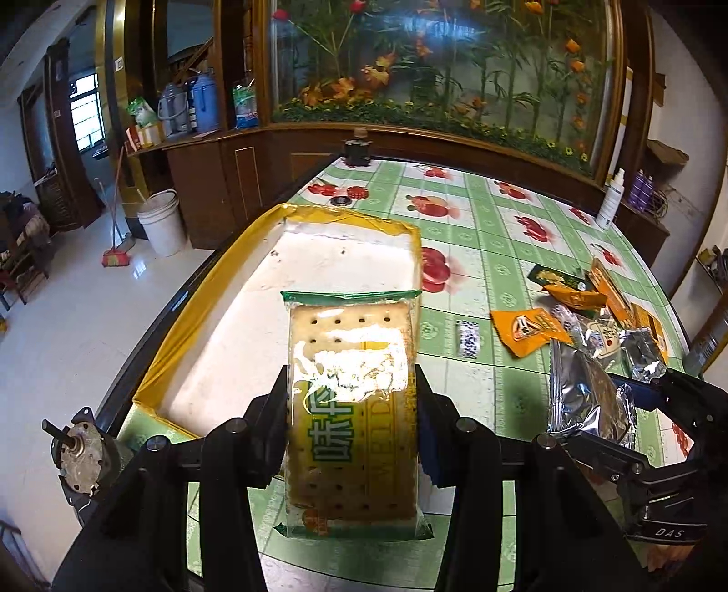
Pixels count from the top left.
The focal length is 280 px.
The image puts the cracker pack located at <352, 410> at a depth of 9 centimetres.
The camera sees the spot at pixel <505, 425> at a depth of 19 centimetres.
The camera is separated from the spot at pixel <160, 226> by 146 centimetres.
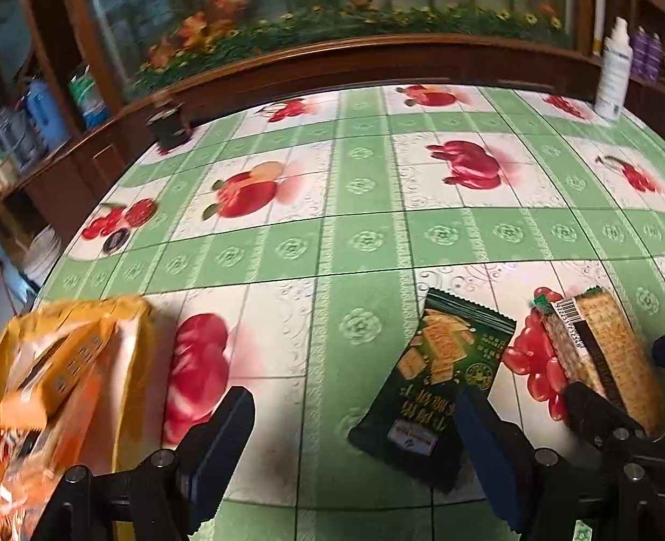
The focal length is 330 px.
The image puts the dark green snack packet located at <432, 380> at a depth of 14 centimetres.
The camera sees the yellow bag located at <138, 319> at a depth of 16 centimetres.
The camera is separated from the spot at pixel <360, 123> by 36 centimetres.
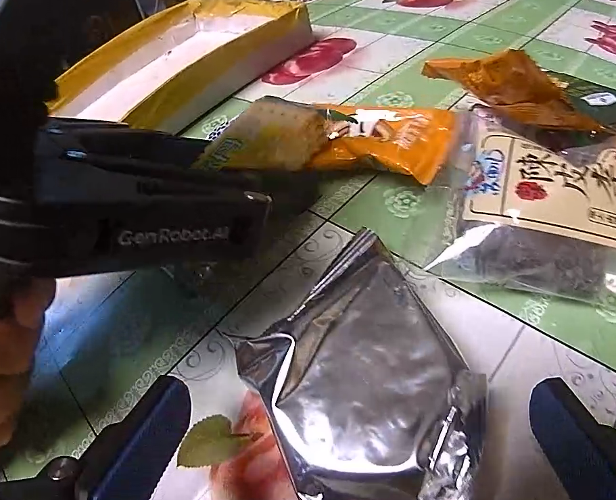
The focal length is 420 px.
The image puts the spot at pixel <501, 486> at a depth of 10 centimetres.
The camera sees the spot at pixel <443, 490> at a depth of 9 centimetres.
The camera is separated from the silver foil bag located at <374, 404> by 11 centimetres.
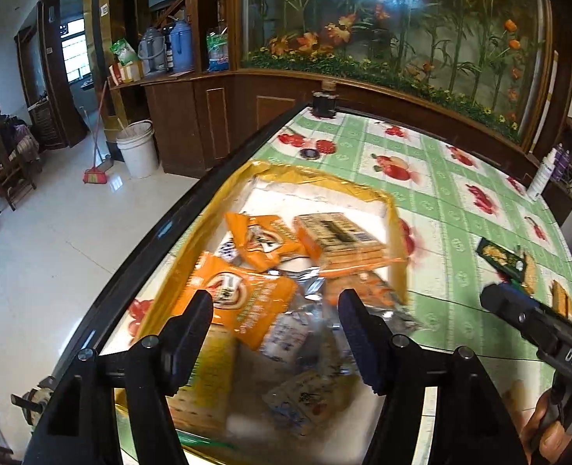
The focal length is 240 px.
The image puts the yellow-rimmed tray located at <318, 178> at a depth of 29 centimetres.
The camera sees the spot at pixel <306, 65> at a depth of 104 centimetres.
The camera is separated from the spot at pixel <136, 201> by 142 centimetres.
